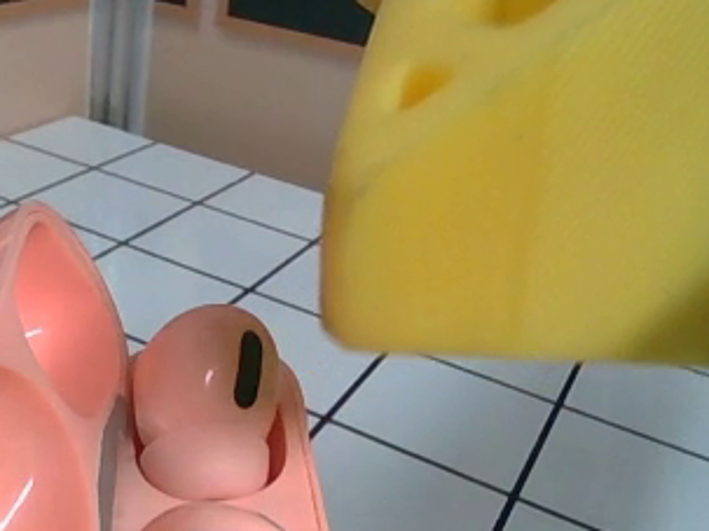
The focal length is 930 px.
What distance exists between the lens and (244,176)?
78.5cm

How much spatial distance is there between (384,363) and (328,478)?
119 millimetres

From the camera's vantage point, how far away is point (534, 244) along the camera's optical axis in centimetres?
8.3

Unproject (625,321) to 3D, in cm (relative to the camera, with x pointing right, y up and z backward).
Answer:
(2.7, -0.6, -9.8)

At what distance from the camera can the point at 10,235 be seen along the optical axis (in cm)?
8.3

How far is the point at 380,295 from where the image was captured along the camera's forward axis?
0.075m

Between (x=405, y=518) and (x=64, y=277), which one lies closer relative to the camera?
(x=64, y=277)

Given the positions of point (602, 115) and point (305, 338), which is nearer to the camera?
point (602, 115)

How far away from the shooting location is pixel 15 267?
0.079 metres

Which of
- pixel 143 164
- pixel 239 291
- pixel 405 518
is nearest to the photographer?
pixel 405 518

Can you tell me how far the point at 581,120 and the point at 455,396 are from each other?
460 millimetres

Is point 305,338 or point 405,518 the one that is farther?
point 305,338

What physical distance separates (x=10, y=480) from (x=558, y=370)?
21.13 inches

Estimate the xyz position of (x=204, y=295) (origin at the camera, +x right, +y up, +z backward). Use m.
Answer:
(-0.095, -0.019, -0.581)

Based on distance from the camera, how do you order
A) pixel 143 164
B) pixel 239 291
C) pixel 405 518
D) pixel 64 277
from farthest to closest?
pixel 143 164 → pixel 239 291 → pixel 405 518 → pixel 64 277

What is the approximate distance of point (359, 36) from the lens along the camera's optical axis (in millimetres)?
797

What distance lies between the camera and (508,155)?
7.7 cm

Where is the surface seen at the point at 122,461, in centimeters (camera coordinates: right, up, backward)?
(-2.1, -1.8, -8.1)

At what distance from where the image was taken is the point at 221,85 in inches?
33.68

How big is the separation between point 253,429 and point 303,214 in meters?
0.652

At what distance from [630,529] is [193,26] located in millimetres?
593

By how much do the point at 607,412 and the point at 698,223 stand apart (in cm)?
47.0

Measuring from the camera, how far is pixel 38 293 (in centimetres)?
8.7
